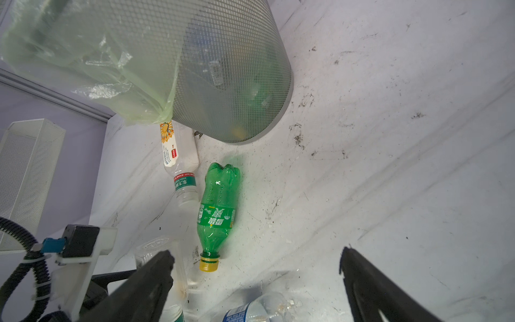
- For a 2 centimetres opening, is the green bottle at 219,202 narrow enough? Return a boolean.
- False
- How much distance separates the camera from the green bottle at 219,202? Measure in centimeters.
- Estimated at 29 centimetres.
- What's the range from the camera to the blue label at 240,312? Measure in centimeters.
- 24 centimetres or so.
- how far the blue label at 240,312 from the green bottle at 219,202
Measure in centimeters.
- I'd say 14 centimetres.
